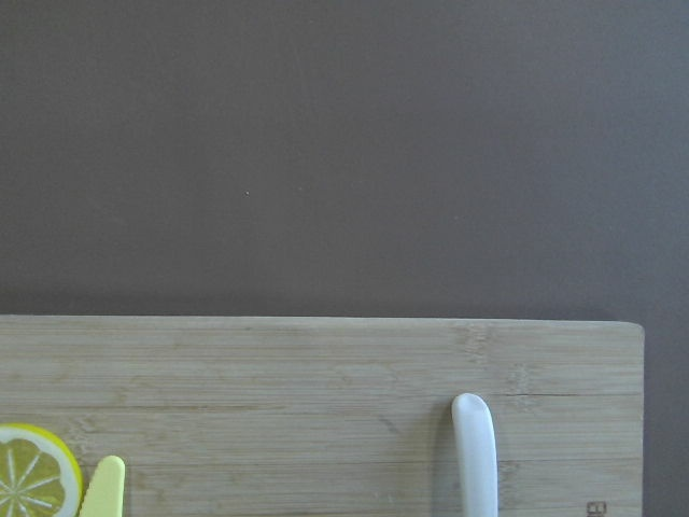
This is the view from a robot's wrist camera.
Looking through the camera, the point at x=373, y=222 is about 0.24 m away.
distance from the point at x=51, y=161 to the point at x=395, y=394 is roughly 0.19 m
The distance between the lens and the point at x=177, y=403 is 0.22 m.
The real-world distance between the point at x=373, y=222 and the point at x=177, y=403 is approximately 0.12 m.
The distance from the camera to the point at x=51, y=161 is 0.23 m.
